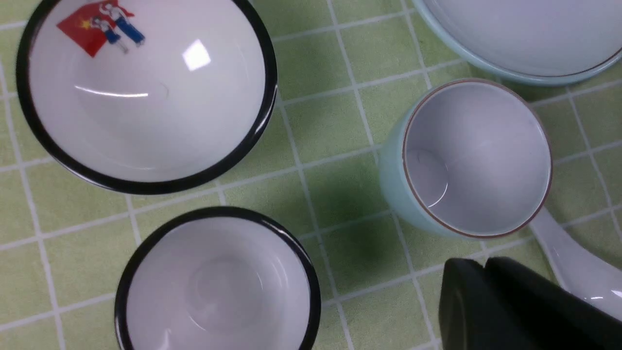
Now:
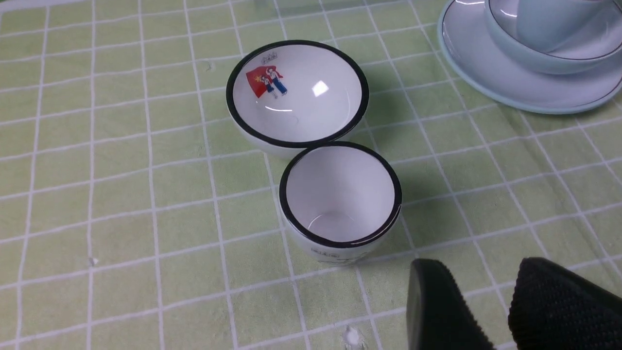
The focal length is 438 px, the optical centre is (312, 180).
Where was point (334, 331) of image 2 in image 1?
out of view
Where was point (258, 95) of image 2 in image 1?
[92, 52]
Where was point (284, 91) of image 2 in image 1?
[139, 40]
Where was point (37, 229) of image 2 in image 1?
out of view
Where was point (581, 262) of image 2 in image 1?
hidden
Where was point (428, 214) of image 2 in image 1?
[359, 244]
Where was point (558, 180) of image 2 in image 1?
hidden
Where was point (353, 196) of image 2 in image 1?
[251, 251]
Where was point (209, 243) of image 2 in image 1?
[37, 313]
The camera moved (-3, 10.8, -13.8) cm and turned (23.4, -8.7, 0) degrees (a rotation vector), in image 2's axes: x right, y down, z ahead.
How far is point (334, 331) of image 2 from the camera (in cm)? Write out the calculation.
Match in image 1: out of view, so can't triangulate
Depth by eye ≈ 30.6 cm
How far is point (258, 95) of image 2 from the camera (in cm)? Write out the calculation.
Match in image 1: (92, 52)
Lens distortion: small
With the camera's turn undone = (92, 52) rotated by (-23.4, 8.7, 0) degrees = (176, 237)
Parallax in y = 237 - 95 = 142 px
Pixels from centre = 237 - 180 = 57 px
Depth = (focal length · move down - pixels from centre · move ahead) / parallax = (438 · 10.8 - 57 · (-13.8)) / 142 = (4730.4 - (-786.6)) / 142 = 5517 / 142 = 38.9 cm
